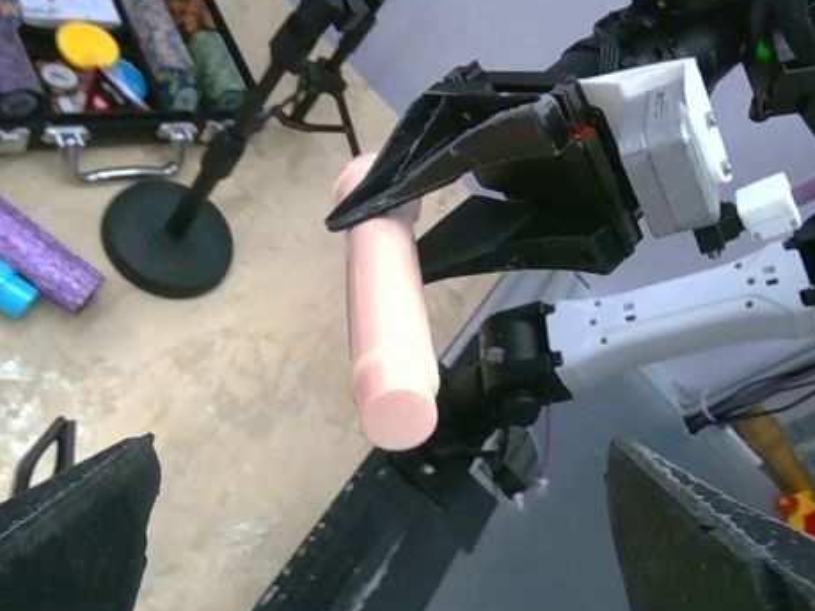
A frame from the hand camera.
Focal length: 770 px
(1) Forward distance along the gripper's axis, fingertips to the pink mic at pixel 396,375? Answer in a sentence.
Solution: The remaining forward travel before the fingers are even with the pink mic at pixel 396,375 is 7.0 cm.
